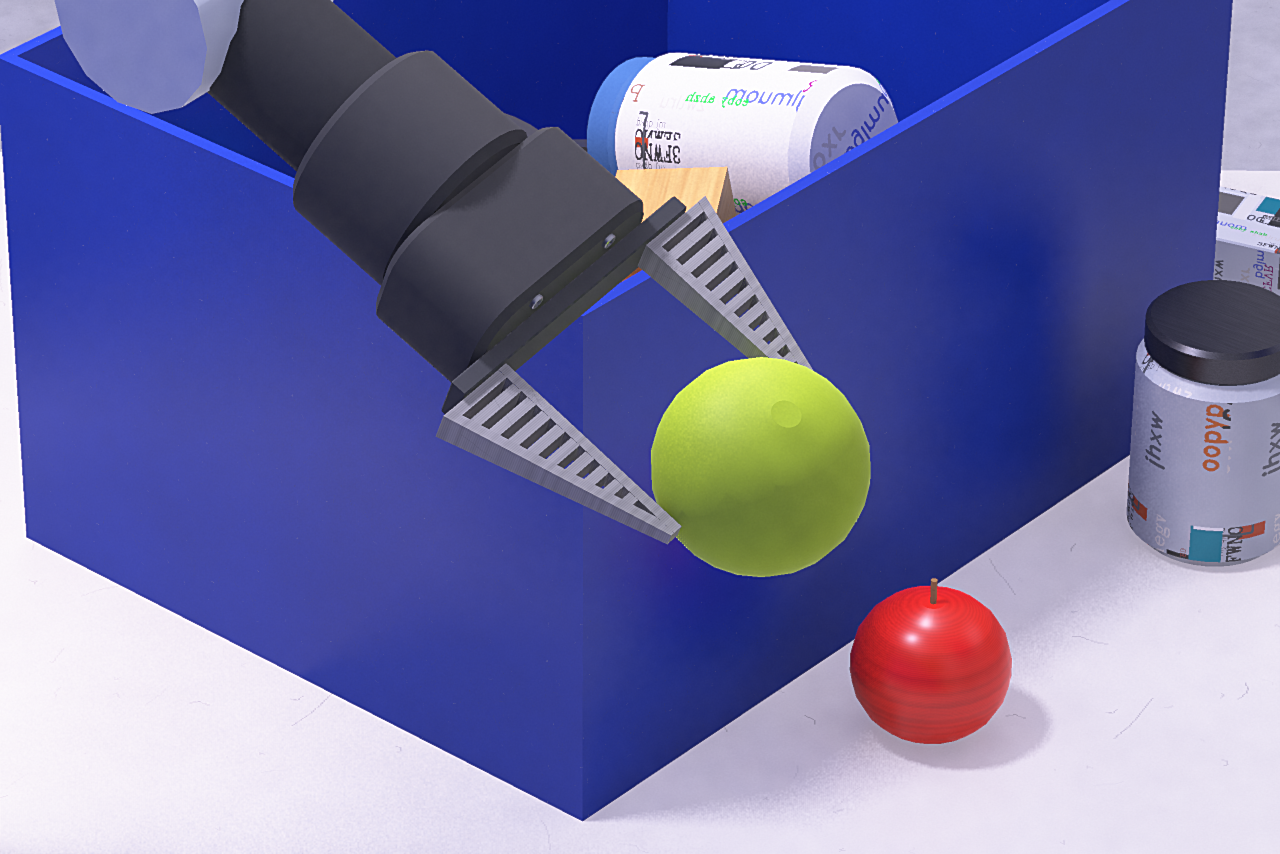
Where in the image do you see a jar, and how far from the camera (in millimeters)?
[1207, 424], 2160 millimeters

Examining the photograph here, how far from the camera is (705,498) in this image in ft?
5.318

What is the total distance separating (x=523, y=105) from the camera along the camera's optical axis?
7.752 feet

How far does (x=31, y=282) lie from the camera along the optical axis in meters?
2.143

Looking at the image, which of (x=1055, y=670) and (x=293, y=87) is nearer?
(x=293, y=87)

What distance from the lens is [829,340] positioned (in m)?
2.064

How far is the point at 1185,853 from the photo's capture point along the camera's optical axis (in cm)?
203.4

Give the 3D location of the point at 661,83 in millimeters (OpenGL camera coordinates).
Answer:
(9, 137, -2168)

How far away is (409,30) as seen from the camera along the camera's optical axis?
2.283 metres

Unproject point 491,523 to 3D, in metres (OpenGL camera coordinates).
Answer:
(-0.055, -0.036, -2.014)

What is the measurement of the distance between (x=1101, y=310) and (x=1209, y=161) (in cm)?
8.1

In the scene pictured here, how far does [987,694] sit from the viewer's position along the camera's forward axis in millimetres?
2068

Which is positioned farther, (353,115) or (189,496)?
(189,496)

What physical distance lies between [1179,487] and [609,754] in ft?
0.922

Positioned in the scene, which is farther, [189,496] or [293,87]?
[189,496]

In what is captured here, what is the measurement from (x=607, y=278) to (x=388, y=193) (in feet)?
0.242

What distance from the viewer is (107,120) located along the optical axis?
2.069m

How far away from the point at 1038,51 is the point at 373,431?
0.989 ft
